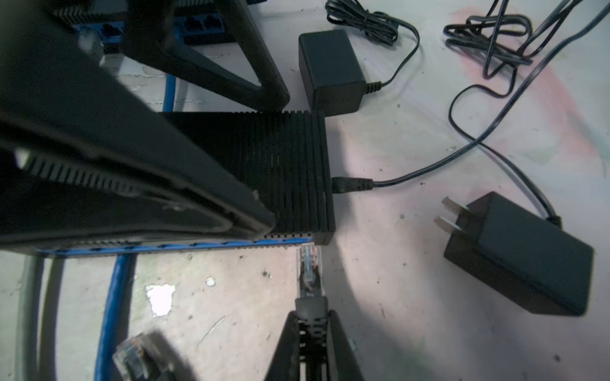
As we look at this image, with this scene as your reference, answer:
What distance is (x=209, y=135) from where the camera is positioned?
0.112 m

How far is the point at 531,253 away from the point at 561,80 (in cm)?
17.8

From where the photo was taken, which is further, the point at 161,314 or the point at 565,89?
the point at 565,89

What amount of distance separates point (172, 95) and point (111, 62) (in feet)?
0.228

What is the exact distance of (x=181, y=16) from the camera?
15.8cm

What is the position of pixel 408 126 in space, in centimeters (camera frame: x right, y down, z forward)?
(7.1, -4.9, 15.5)

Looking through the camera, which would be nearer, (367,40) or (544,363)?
(544,363)

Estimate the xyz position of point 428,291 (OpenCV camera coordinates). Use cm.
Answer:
(6.3, 4.6, 11.6)

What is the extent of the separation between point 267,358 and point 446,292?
0.098 meters

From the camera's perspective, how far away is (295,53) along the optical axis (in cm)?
17.9

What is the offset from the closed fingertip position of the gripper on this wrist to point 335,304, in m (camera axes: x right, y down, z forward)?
(0.014, 0.000, 0.017)

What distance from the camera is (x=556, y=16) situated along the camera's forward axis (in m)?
0.165

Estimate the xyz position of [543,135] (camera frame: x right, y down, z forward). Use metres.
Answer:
(0.171, -0.044, 0.157)

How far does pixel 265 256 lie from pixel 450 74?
7.74 inches

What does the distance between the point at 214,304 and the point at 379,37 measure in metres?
0.219

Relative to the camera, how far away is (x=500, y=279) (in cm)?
10.5

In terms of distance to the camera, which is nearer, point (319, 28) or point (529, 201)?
point (529, 201)

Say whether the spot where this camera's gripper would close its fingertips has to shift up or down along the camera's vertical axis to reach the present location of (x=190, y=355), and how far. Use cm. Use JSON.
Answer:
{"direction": "down", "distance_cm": 1.9}

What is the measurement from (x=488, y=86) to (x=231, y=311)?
0.240m

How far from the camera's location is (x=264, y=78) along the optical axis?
4.10 inches

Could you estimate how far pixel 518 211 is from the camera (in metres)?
0.106

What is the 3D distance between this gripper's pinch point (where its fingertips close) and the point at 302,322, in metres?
0.009

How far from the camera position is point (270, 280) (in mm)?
115

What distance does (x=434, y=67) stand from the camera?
179 millimetres

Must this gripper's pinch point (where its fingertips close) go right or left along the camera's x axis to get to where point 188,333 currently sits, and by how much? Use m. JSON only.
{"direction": "left", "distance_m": 0.059}

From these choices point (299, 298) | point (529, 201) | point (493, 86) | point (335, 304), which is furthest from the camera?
point (493, 86)

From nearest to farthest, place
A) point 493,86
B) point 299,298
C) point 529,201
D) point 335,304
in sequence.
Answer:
point 299,298, point 335,304, point 529,201, point 493,86
